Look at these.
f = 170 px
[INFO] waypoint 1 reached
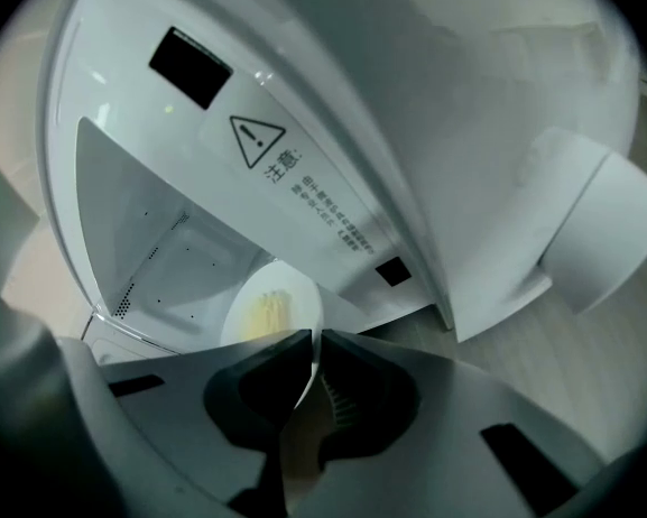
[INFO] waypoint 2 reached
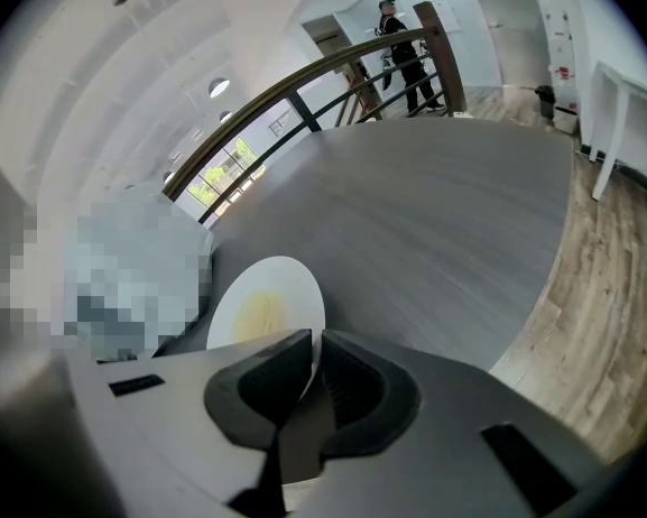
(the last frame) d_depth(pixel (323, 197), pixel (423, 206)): 10.6 cm.
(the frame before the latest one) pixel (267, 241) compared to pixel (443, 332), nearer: Pixel (267, 241).
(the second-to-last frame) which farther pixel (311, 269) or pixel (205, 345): Pixel (205, 345).
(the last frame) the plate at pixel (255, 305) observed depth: 16.5 cm.
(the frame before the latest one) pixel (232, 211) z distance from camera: 7.4 cm.
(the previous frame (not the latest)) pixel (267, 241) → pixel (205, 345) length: 29.7 cm.
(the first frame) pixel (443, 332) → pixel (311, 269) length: 12.4 cm.
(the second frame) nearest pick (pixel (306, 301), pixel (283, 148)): Pixel (306, 301).
